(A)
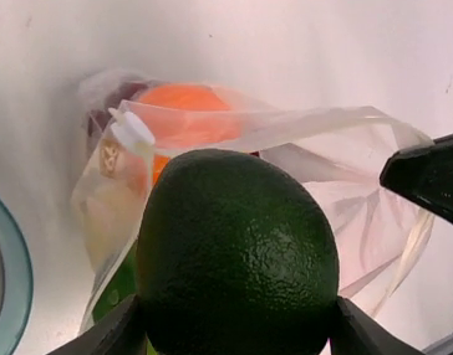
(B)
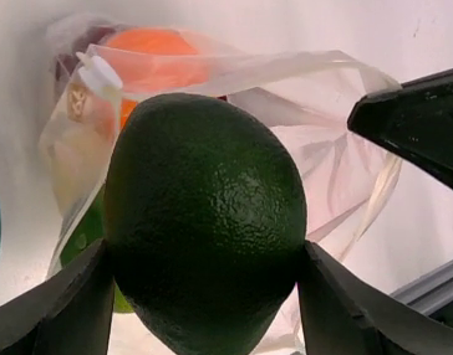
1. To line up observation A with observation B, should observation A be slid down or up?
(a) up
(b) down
a
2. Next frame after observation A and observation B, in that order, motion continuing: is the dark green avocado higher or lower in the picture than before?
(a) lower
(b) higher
b
